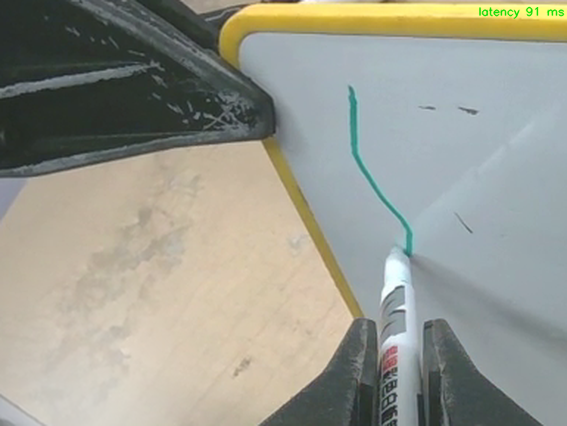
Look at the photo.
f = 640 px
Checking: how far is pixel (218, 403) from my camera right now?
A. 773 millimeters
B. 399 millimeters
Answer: B
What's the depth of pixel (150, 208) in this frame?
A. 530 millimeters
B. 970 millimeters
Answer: A
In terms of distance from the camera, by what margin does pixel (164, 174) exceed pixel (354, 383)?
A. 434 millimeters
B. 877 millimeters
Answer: A
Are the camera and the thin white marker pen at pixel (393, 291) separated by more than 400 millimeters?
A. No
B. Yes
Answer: A
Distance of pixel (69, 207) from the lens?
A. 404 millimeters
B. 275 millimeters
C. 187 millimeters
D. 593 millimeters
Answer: D
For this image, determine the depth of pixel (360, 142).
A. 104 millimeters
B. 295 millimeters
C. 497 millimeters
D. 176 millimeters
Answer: D
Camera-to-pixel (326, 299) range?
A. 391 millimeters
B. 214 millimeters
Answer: A
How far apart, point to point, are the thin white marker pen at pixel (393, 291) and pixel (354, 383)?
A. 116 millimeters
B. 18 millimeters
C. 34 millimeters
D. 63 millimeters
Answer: D
